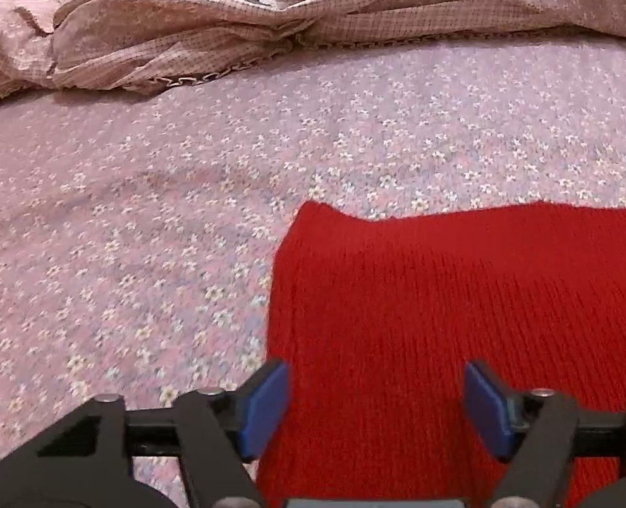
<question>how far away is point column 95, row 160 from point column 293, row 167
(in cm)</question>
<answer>about 20.8 cm</answer>
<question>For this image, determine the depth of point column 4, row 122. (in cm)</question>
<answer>about 54.1 cm</answer>
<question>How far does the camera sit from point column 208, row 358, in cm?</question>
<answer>about 24.0 cm</answer>
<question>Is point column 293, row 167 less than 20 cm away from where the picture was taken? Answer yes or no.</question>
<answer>no</answer>
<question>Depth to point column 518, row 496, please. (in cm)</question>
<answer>about 5.9 cm</answer>
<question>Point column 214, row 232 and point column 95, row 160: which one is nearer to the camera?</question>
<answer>point column 214, row 232</answer>
